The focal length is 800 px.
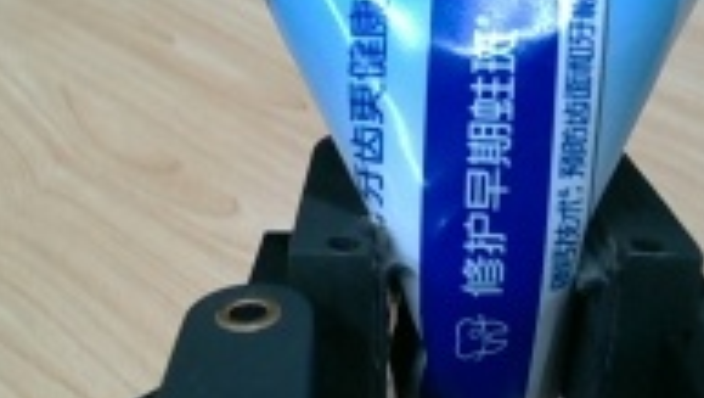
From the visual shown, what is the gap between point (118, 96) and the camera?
406 millimetres

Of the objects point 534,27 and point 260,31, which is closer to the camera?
point 534,27

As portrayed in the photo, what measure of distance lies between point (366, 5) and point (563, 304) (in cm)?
3.5

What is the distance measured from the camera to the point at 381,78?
0.244 feet

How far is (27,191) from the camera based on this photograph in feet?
1.225

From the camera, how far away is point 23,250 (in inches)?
13.87

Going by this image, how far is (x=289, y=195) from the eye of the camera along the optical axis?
347 millimetres

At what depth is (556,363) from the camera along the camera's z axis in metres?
0.082

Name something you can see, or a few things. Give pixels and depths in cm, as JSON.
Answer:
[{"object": "tube", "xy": [483, 56], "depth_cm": 7.1}]

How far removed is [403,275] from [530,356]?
15 millimetres

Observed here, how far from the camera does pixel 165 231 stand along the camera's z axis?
0.346m

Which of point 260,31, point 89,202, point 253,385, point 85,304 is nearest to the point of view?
point 253,385

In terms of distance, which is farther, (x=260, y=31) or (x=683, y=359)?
(x=260, y=31)

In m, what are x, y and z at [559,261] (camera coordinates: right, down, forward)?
(0.020, 0.006, 0.077)

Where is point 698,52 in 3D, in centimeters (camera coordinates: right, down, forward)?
(16.3, -6.8, 36.0)

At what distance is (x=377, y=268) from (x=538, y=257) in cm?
1.6

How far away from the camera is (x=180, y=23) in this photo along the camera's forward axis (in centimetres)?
43.5

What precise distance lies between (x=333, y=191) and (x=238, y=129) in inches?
11.70
